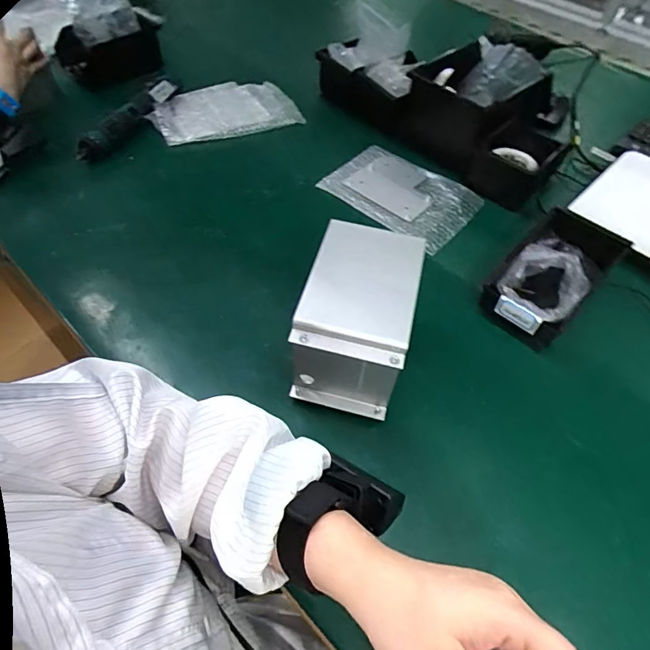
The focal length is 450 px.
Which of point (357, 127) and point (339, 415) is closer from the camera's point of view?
point (339, 415)

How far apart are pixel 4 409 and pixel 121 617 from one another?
0.143 m

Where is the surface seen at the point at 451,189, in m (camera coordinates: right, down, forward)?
(0.201, -0.215, 0.721)

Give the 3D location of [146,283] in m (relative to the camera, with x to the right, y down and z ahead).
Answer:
(-0.224, -0.052, 0.569)

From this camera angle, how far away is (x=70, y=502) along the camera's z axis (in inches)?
11.32

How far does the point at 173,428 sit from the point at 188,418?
13 mm

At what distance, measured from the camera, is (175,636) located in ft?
0.889

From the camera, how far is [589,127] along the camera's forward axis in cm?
93.4

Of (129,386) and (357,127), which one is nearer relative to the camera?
(129,386)

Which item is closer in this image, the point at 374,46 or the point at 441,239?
the point at 441,239

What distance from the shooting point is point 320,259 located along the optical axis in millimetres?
455

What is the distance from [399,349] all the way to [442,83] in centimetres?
54.9

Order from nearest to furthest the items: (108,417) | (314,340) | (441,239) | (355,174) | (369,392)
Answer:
(108,417) → (314,340) → (369,392) → (441,239) → (355,174)

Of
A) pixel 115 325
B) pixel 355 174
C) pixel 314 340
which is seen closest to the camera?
pixel 314 340

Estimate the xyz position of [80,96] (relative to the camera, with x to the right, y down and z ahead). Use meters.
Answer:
(-0.430, -0.402, 0.799)

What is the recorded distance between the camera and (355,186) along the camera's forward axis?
73.0cm

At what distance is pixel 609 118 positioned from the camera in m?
0.962

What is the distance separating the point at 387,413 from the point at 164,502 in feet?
0.800

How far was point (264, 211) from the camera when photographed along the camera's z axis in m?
0.687

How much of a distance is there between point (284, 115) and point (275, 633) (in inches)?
29.33

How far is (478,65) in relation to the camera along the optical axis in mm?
797

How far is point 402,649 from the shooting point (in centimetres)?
22.8

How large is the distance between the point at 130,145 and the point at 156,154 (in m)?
0.041
